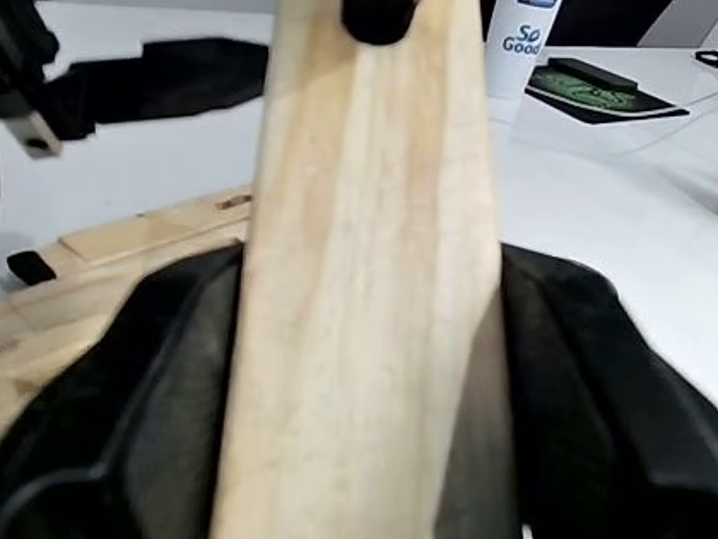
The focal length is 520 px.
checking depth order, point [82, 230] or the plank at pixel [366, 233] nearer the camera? the plank at pixel [366, 233]
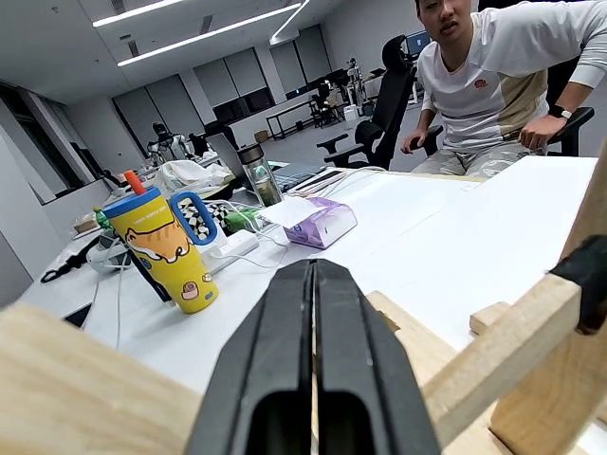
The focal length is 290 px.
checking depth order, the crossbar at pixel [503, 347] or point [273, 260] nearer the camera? the crossbar at pixel [503, 347]
